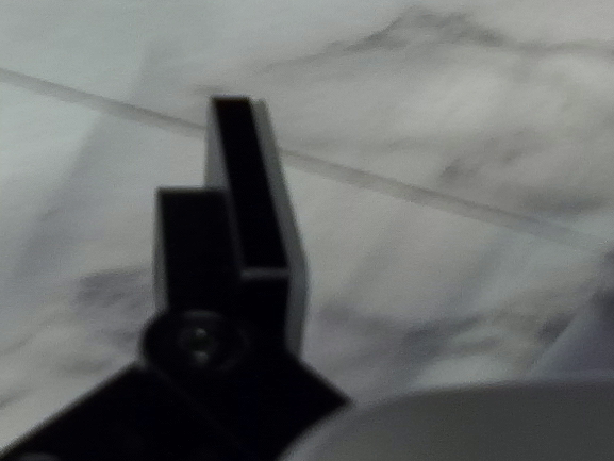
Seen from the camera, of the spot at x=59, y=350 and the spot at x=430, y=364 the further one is the spot at x=430, y=364.
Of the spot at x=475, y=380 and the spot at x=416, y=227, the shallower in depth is the spot at x=416, y=227.
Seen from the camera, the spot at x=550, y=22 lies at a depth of 0.28 m.
